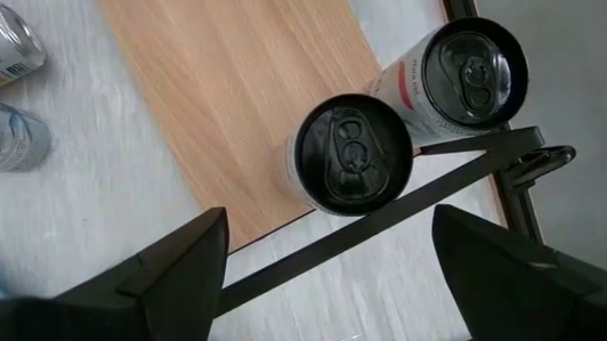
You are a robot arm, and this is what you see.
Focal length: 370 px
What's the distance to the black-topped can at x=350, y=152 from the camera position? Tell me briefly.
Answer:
Estimated at 6.5 inches.
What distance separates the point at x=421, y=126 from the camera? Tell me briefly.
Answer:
Depth: 7.4 inches.
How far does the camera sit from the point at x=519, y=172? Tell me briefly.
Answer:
14.4 inches, roughly.
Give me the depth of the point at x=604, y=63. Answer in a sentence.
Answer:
The camera is 54.6 inches from the point at x=604, y=63.
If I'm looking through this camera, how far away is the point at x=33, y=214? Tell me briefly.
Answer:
Maybe 12.8 inches.
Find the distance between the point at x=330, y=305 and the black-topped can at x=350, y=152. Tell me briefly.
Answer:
9.4 inches or so.
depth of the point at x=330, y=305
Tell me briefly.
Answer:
Around 14.2 inches.
